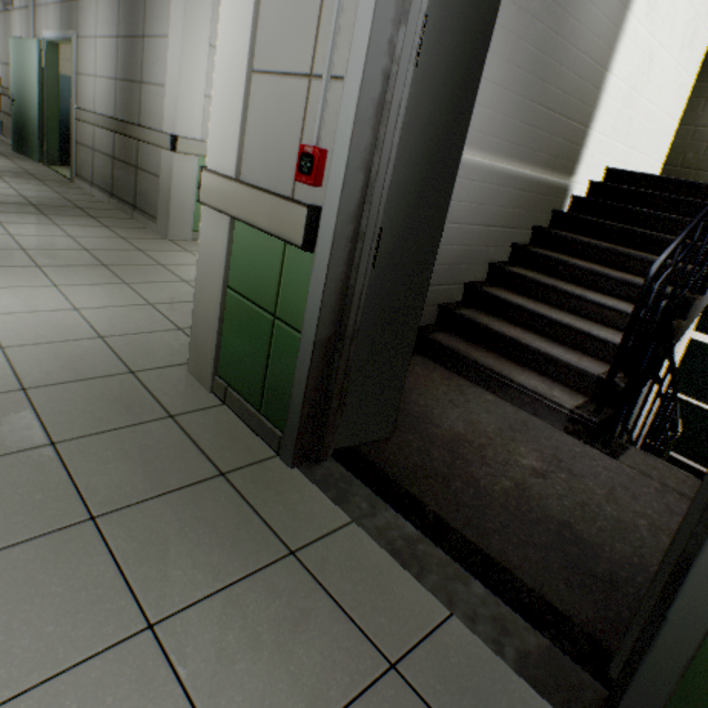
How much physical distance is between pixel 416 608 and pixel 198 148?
5220 millimetres

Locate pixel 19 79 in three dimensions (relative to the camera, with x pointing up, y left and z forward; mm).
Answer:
(5061, 6133, 8838)

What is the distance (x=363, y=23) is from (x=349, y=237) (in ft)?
2.39

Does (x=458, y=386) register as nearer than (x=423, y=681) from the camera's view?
No

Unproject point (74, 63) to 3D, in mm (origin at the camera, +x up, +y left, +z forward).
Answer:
(4325, 4146, 7120)

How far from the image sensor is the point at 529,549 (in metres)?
2.06

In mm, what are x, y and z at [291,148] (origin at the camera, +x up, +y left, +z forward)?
(855, 259, 1985)

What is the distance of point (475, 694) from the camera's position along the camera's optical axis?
147 centimetres

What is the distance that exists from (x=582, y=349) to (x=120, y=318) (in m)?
3.25

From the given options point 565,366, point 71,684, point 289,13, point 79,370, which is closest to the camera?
point 71,684

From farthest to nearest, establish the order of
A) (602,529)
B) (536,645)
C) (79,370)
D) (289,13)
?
1. (79,370)
2. (602,529)
3. (289,13)
4. (536,645)

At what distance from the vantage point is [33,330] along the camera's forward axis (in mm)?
2973

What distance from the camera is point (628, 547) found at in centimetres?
219

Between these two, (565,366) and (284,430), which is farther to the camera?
(565,366)

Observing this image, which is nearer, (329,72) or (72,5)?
(329,72)

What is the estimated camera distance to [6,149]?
9.81 m

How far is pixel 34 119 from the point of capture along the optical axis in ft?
28.4

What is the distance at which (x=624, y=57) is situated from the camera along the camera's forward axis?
441 centimetres

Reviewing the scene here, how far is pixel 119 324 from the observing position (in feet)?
10.8

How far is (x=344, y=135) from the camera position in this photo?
172 centimetres

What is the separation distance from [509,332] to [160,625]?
2.89 meters

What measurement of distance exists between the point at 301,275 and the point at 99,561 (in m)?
1.22

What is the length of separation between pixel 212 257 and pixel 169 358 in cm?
80
